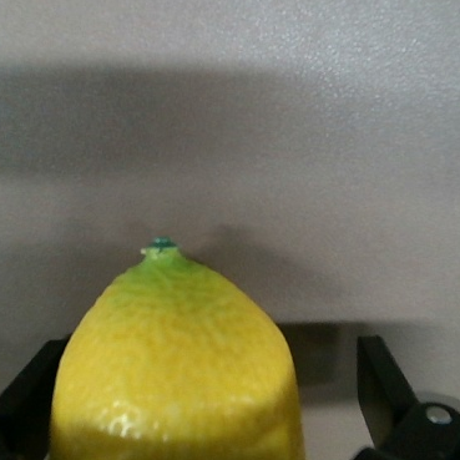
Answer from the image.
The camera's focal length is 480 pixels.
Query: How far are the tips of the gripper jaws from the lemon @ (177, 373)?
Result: Something like 7.2 cm.
